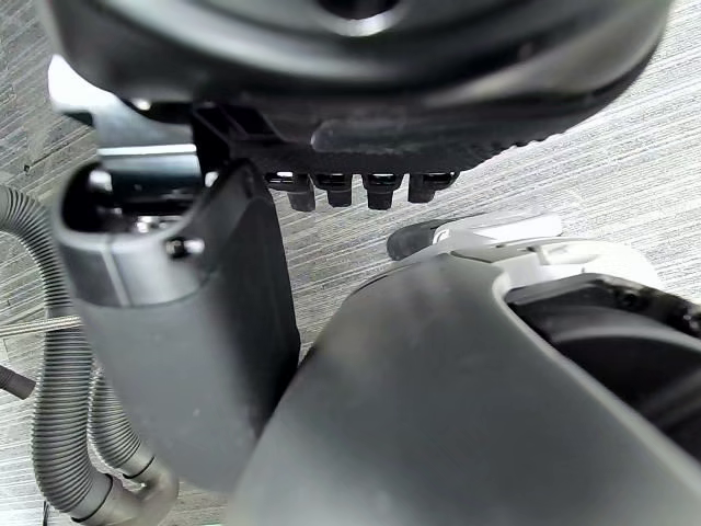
point (661,240) distance from lens (centimetres) = 55
estimated depth of point (496,66) (centimetres) = 5
camera depth of point (403,442) (centimetres) = 6
deeper of point (283,31) and point (555,184) = point (555,184)
depth of point (344,282) (centimetres) = 68
point (607,174) distance to camera (centimetres) = 56
est. distance point (403,442) to point (607,174) (centimetres) = 68
range point (283,31) to point (344,282) (centimetres) = 64
